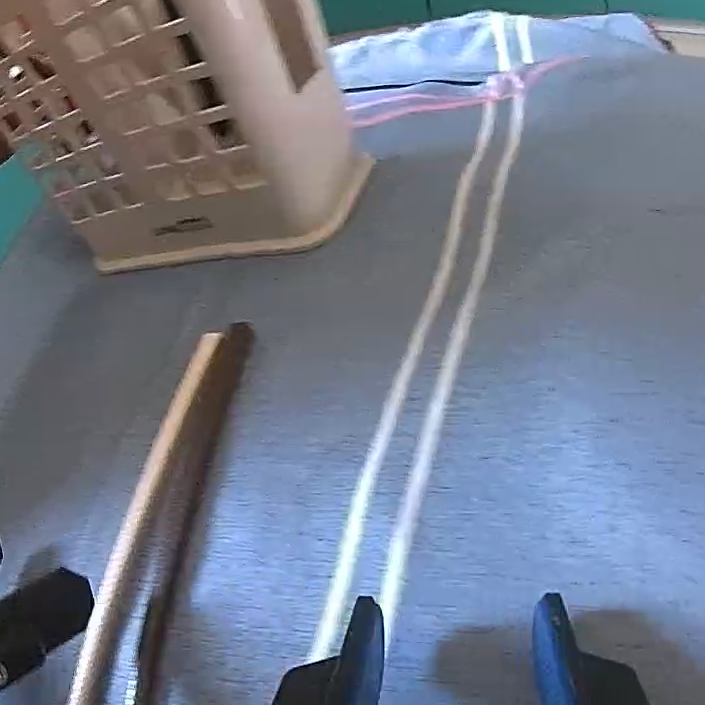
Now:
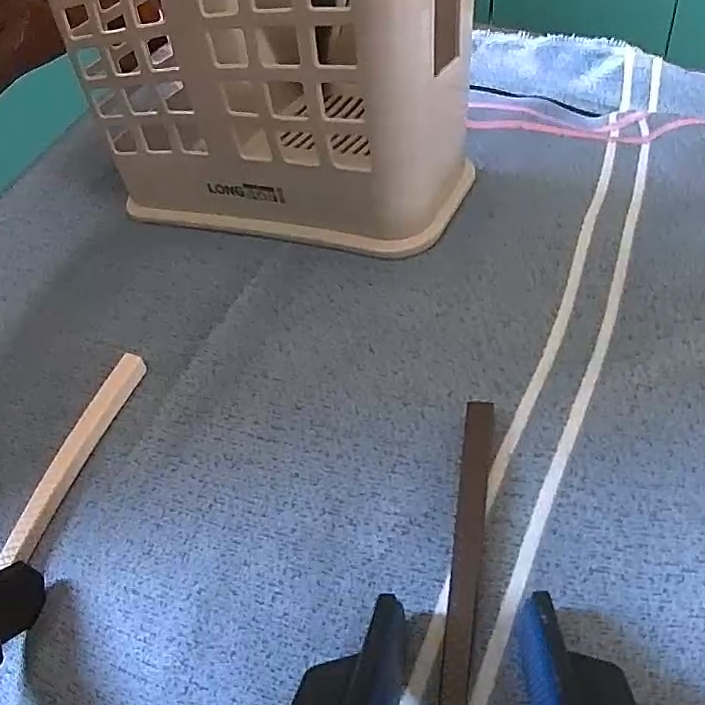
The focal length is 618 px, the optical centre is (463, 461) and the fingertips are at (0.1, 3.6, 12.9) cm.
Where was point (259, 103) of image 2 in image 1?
[167, 154]
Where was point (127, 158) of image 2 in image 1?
[83, 224]
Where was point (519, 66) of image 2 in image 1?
[407, 58]
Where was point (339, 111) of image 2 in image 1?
[230, 143]
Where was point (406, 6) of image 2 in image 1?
[249, 47]
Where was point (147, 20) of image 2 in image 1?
[67, 111]
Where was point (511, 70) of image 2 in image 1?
[402, 64]
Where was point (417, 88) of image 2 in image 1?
[282, 108]
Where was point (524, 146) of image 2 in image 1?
[414, 127]
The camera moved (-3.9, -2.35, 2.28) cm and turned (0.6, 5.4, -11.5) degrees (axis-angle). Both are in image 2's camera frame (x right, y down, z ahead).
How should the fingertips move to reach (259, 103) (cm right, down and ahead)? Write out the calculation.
Match in image 1: (167, 154)
Lens distortion: too large to triangulate
Depth by eye ≈ 15.0 cm
Right of the camera ≈ -5.9 cm
Down from the camera ≈ -10.4 cm
Offset = (right, down, depth) − fingertips = (-5.9, -10.4, 15.0) − (0.1, 3.6, 12.9) = (-6.0, -14.0, 2.1) cm
Would closing now pinch that exact spot? no
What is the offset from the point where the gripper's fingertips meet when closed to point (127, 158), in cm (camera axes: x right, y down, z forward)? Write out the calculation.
Match in image 1: (83, 224)
Lens distortion: too large to triangulate
Depth by eye ≈ 18.4 cm
Right of the camera ≈ -12.5 cm
Down from the camera ≈ -11.2 cm
Offset = (right, down, depth) − fingertips = (-12.5, -11.2, 18.4) − (0.1, 3.6, 12.9) = (-12.6, -14.8, 5.5) cm
Would closing now pinch that exact spot? no
